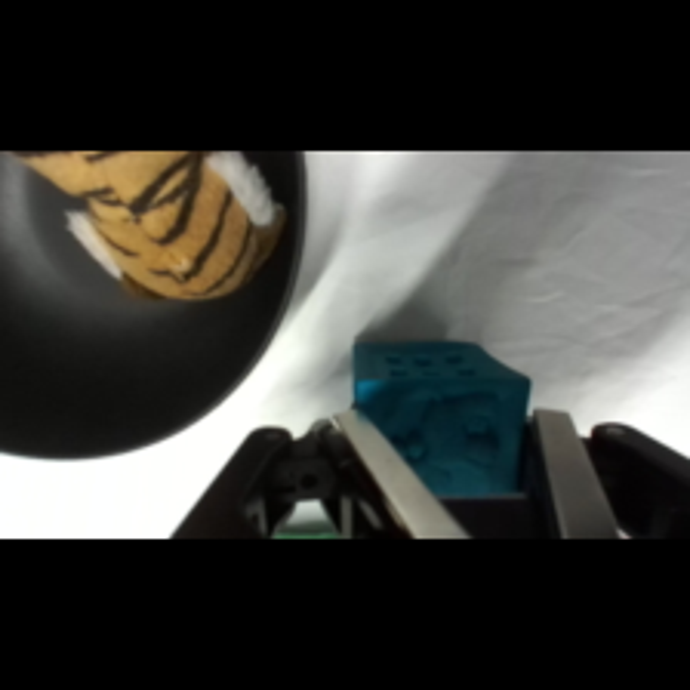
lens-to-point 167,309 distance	171 millimeters.
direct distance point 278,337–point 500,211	113 millimeters.
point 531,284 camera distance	167 millimeters.
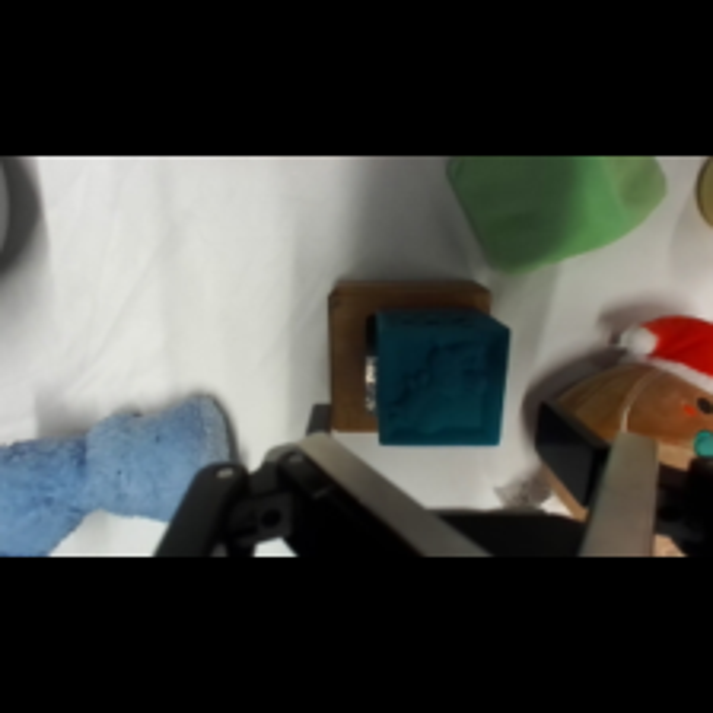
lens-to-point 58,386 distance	271 millimeters.
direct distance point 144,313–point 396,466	201 millimeters.
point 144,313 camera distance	254 millimeters.
